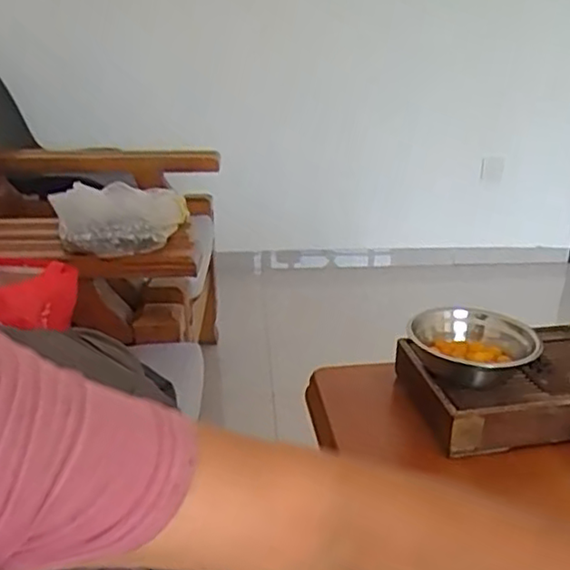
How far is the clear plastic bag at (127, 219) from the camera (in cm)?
111.3
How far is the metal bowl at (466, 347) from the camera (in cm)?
89.0
